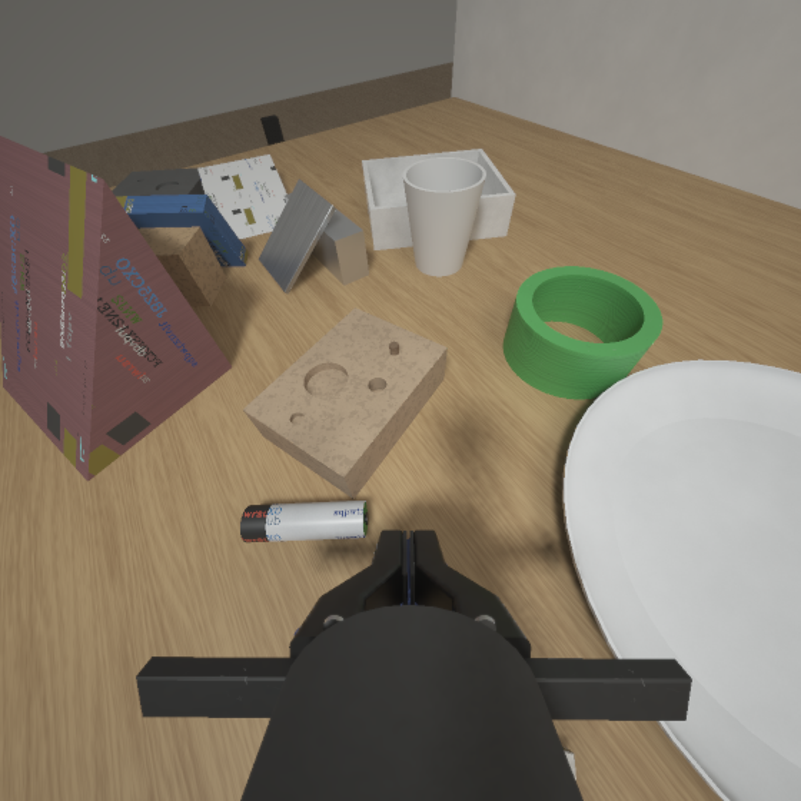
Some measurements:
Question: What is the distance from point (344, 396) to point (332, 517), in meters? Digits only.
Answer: 0.074

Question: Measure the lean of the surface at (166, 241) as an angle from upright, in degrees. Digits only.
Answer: 90

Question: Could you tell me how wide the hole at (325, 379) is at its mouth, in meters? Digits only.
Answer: 0.030

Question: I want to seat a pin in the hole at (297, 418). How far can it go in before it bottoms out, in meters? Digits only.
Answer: 0.004

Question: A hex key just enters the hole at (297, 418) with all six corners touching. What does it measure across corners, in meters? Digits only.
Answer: 0.009

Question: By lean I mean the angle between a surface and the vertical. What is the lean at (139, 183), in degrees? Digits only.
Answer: 90

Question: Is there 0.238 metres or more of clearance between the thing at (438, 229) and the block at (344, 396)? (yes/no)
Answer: no

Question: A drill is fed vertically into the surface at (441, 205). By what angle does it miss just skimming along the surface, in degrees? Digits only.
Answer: 8

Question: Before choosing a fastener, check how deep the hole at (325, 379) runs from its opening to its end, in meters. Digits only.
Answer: 0.007

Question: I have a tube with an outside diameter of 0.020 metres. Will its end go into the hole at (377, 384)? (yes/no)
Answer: no

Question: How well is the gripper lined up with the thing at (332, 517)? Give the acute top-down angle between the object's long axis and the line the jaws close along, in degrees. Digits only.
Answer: 2

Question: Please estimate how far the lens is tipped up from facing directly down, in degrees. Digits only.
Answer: 35

